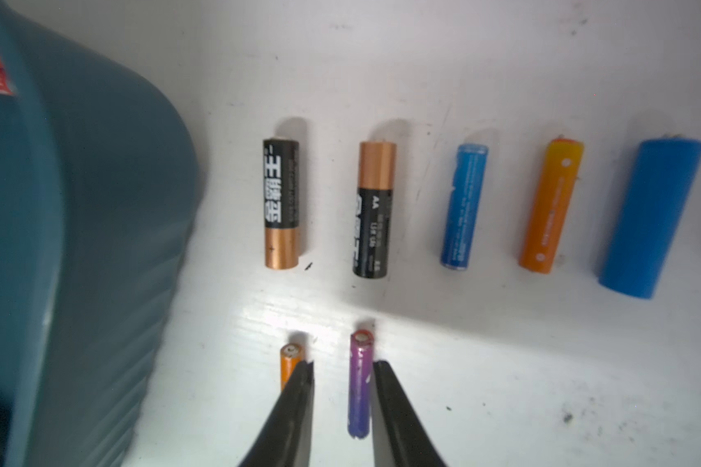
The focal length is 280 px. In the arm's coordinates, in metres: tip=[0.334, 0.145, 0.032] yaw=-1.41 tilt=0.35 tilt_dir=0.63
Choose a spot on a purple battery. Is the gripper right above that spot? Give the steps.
Purple battery: pixel (360, 370)
Spot straight below the gripper: (346, 332)
Offset right in the image ≈ 0.007 m
Offset up in the image ≈ -0.011 m
Image right, in the arm's axes = (cos(yaw), sin(yaw)) = (cos(-1.41), sin(-1.41)) = (0.160, -0.987)
Image up, in the arm's axes = (-sin(yaw), cos(yaw)) = (0.987, 0.160)
Move = offset right × image right + offset up × image up = 0.007 × (0.160, -0.987) + (-0.011) × (0.987, 0.160) = (-0.010, -0.009) m
Target = tip + move = (0.334, 0.145) + (-0.010, -0.009) = (0.324, 0.136) m
Distance to move = √((-0.010)² + (-0.009)²) = 0.013 m
Lined up (within 0.02 m)? 0.013 < 0.02, so yes
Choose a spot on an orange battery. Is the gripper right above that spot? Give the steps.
Orange battery: pixel (563, 152)
Spot straight below the gripper: (346, 332)
Offset right in the image ≈ 0.074 m
Offset up in the image ≈ 0.072 m
Image right, in the arm's axes = (cos(yaw), sin(yaw)) = (cos(-1.41), sin(-1.41)) = (0.160, -0.987)
Image up, in the arm's axes = (-sin(yaw), cos(yaw)) = (0.987, 0.160)
Move = offset right × image right + offset up × image up = 0.074 × (0.160, -0.987) + 0.072 × (0.987, 0.160) = (0.083, -0.062) m
Target = tip + move = (0.334, 0.145) + (0.083, -0.062) = (0.417, 0.083) m
Distance to move = √(0.083² + (-0.062)²) = 0.104 m
Lined up (within 0.02 m)? 0.104 ≥ 0.02, so no
